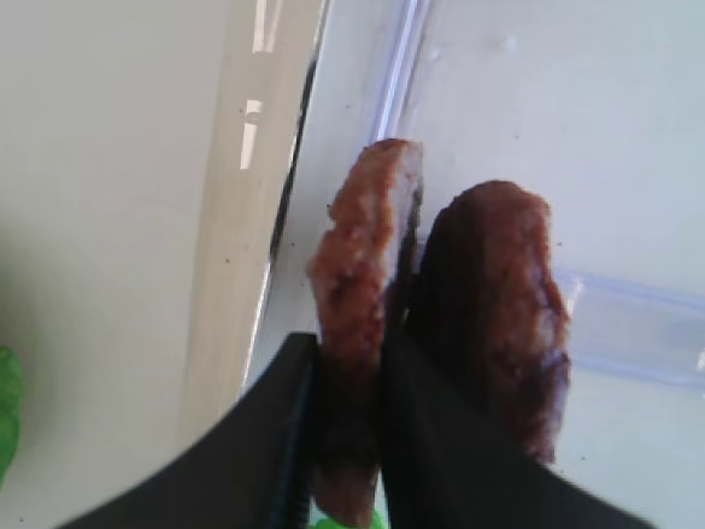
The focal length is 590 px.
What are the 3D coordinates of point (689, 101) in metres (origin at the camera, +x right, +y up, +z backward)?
(0.105, 0.051, -0.185)

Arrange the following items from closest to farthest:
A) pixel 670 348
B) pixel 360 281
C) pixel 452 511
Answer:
pixel 452 511, pixel 360 281, pixel 670 348

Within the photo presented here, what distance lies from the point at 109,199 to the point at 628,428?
0.649 feet

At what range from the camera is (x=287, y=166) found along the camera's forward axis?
185 mm

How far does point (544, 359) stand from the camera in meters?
0.11

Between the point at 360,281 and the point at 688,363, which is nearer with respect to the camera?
the point at 360,281

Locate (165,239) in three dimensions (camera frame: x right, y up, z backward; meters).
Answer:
(-0.060, 0.008, -0.189)

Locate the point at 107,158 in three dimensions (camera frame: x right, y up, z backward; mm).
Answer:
(-75, 33, -180)

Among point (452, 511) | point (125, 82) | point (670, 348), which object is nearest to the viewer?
point (452, 511)

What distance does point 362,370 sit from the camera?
10.9 centimetres

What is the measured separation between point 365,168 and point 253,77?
0.07m

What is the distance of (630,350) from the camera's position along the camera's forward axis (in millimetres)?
210

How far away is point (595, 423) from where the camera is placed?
21.8 cm

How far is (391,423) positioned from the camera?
100mm

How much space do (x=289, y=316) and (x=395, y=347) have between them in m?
0.10

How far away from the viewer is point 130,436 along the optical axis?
20.9 cm

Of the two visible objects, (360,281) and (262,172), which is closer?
(360,281)

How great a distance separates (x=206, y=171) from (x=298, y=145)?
30 mm

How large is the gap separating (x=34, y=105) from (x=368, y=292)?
0.13m

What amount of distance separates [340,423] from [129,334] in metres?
0.11

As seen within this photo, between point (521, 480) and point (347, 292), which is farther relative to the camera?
point (347, 292)

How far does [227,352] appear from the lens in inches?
7.95

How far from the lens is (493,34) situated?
176 millimetres
